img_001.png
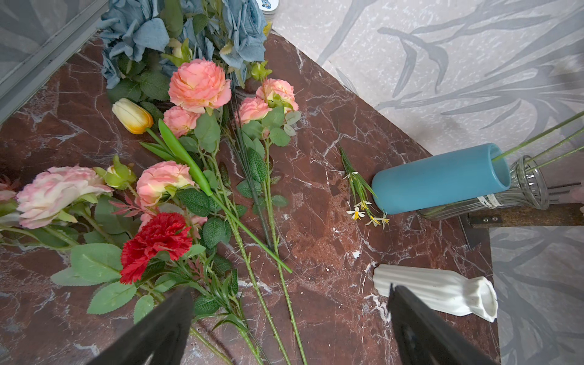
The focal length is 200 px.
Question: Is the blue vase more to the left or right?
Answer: Right

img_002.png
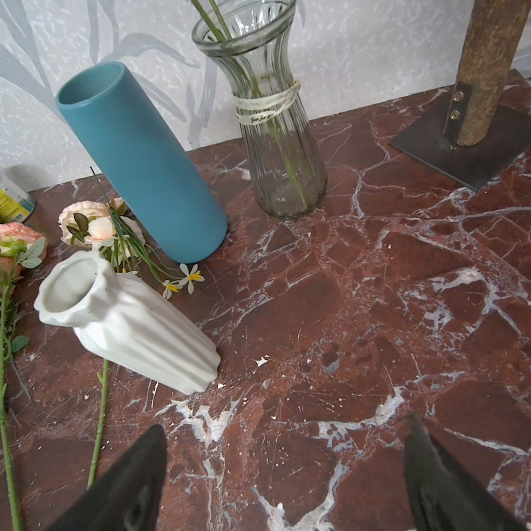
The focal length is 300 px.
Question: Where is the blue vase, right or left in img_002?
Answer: Left

